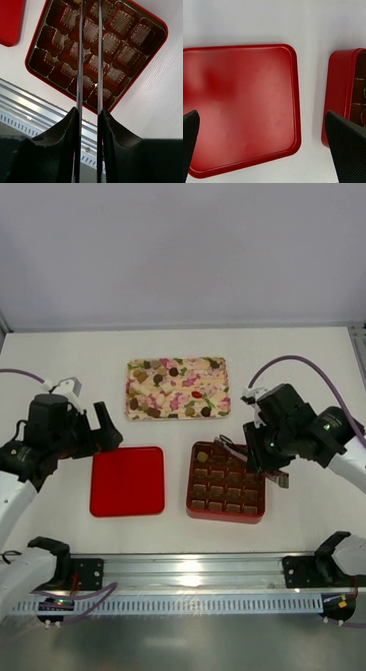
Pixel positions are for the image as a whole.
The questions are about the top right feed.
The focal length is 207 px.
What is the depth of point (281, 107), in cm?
34.1
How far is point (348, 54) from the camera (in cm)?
33.2
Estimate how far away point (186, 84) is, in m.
0.28
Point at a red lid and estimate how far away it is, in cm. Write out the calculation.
Position in the image: (237, 106)
Edges: (233, 45), (242, 167)
Size in the image = √((242 - 233)² + (167 - 45)²) = 122 px
True size ≈ 18.9 cm
Depth = focal length × true size / size in the image = 207 × 18.9 / 122 = 32.1 cm
